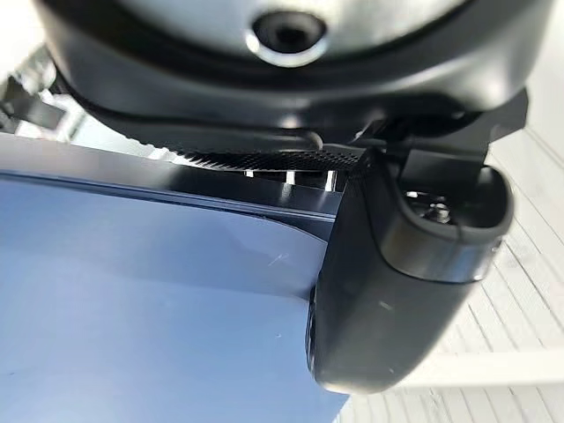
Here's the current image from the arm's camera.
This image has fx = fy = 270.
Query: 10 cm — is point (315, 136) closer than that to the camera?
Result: yes
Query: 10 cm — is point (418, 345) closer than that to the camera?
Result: yes
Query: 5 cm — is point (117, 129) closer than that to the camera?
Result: no
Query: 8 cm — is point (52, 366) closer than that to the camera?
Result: no
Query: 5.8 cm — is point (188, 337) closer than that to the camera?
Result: no
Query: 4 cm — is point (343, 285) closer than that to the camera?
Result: no
